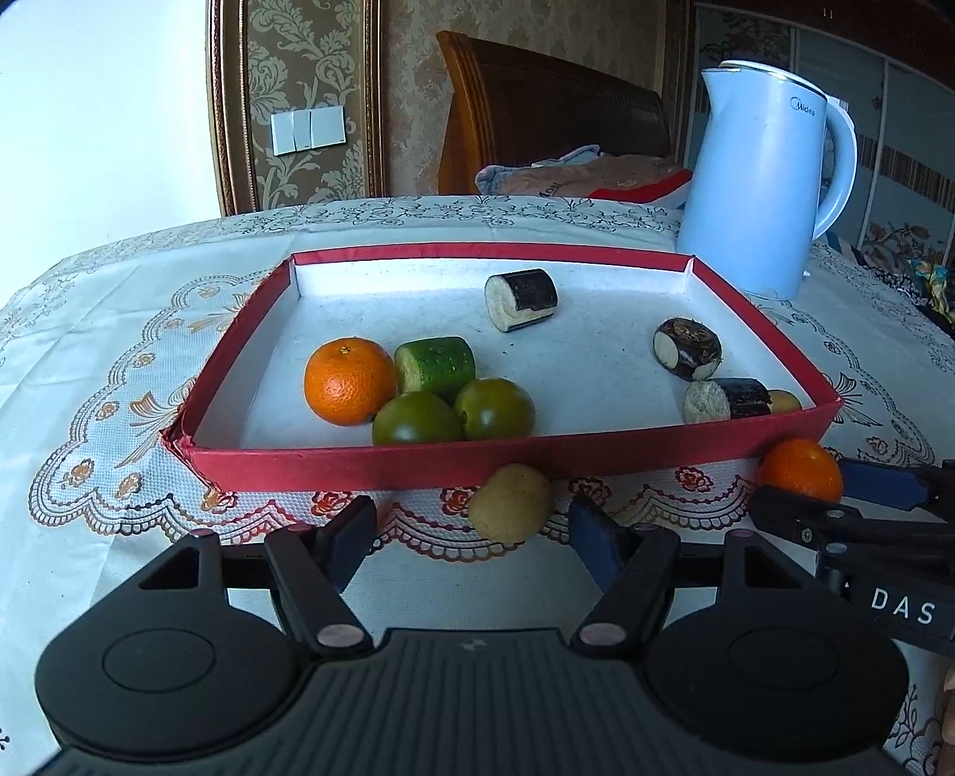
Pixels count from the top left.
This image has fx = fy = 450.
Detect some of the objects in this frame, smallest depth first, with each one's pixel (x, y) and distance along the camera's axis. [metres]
1. brown potato: [517, 501], 0.151 m
2. green tomato: [419, 417], 0.170 m
3. green tomato: [488, 408], 0.179 m
4. dark purple eggplant piece: [714, 399], 0.186 m
5. brown potato: [781, 401], 0.191 m
6. green cucumber piece: [440, 366], 0.201 m
7. red and white box: [605, 405], 0.224 m
8. dark purple eggplant piece: [688, 349], 0.231 m
9. dark purple eggplant piece: [515, 300], 0.255 m
10. light blue electric kettle: [754, 213], 0.338 m
11. white light switch: [282, 123], 0.721 m
12. white light switch: [301, 128], 0.758 m
13. white light switch: [327, 125], 0.799 m
14. brown wooden bed: [511, 105], 1.113 m

